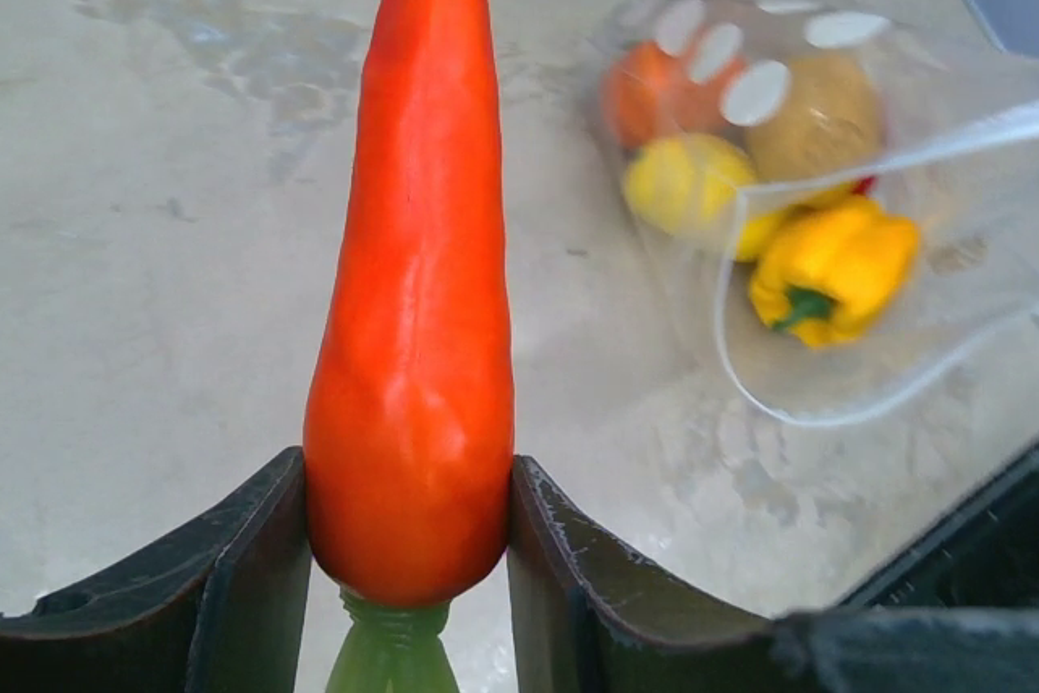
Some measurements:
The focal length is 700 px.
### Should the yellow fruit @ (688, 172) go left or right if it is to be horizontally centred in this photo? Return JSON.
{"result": "left"}

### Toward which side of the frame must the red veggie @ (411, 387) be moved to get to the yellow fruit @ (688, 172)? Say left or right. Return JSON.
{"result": "right"}

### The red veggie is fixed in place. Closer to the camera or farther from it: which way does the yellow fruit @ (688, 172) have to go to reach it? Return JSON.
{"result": "closer"}

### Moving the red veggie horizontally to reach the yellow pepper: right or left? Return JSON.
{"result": "right"}

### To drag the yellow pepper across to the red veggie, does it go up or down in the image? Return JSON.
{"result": "down"}

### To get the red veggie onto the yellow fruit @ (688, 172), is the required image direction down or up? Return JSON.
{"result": "up"}

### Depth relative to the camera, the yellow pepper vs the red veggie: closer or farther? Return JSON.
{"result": "farther"}

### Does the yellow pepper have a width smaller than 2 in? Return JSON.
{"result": false}

